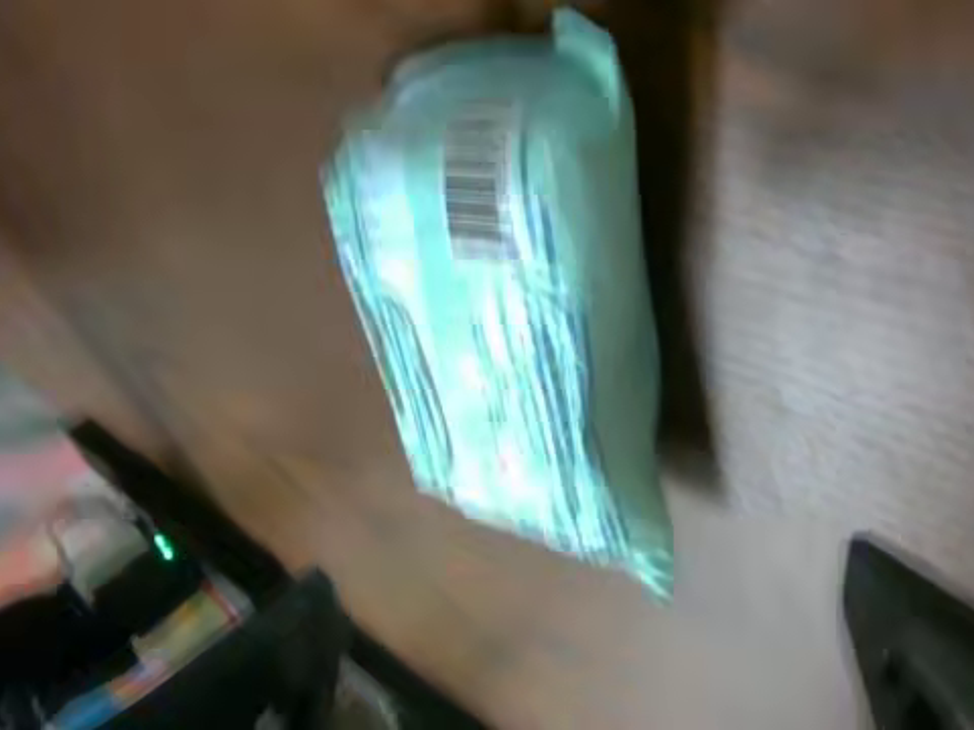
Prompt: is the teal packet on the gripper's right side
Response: no

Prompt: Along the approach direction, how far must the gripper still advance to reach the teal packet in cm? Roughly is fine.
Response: In the pointing direction, the distance still to close between the jaws and the teal packet is 4 cm.

